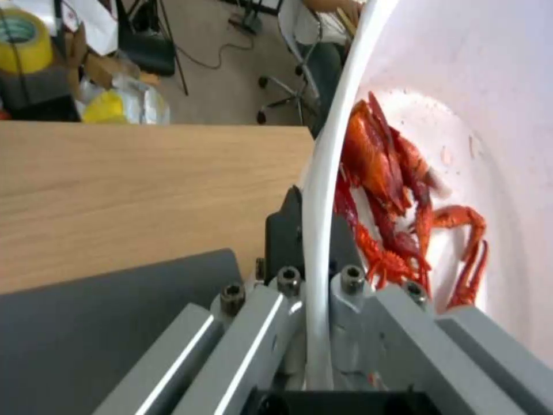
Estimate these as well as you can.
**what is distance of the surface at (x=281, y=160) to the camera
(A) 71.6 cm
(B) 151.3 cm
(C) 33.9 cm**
(A)

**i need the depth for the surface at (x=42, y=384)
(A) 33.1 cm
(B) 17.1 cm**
(A)

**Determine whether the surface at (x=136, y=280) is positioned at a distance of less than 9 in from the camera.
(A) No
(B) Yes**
(A)

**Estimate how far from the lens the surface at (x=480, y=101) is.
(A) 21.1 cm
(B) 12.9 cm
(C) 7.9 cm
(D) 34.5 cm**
(A)

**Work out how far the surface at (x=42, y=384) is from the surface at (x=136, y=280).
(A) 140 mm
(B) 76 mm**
(A)

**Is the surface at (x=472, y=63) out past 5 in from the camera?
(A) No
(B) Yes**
(B)

